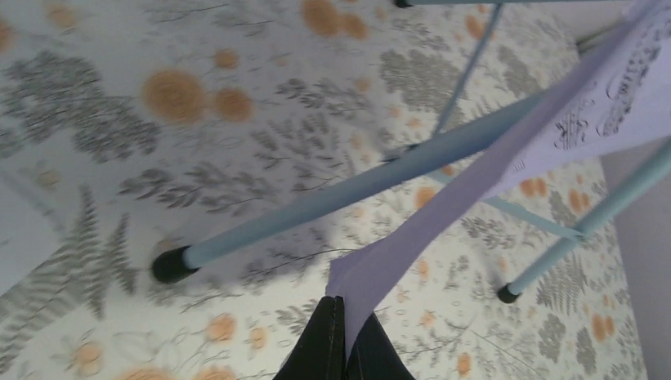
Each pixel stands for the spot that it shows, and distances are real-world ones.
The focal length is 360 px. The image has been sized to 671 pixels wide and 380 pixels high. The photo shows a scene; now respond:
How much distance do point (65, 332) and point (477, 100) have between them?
18.94 inches

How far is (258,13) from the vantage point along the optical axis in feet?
1.00

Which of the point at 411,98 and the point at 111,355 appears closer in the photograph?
the point at 111,355

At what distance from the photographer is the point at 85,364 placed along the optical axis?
0.19 metres

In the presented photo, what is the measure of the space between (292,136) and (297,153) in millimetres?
15

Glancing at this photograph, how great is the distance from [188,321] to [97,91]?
157 mm

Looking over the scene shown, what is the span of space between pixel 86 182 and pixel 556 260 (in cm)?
37.1

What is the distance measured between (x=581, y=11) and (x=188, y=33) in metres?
0.78

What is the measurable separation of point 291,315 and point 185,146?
0.14m

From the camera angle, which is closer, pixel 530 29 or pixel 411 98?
pixel 411 98

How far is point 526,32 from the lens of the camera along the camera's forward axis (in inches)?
24.00

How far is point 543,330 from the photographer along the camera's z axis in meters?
0.45

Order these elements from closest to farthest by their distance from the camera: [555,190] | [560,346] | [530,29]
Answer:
1. [560,346]
2. [555,190]
3. [530,29]

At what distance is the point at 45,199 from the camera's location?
19.7 cm

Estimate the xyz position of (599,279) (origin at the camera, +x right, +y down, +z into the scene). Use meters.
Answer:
(0.426, 0.144, 0.563)

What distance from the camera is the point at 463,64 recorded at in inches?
18.55

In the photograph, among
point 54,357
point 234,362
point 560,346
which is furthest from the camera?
point 560,346

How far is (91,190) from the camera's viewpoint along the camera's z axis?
0.21 m

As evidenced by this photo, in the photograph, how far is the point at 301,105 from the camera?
31.0 cm

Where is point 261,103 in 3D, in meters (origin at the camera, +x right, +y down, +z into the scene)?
(-0.060, -0.071, 0.288)

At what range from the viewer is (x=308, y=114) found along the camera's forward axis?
311 mm

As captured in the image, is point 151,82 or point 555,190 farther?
point 555,190

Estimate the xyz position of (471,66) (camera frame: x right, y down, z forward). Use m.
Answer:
(0.180, -0.164, 0.465)
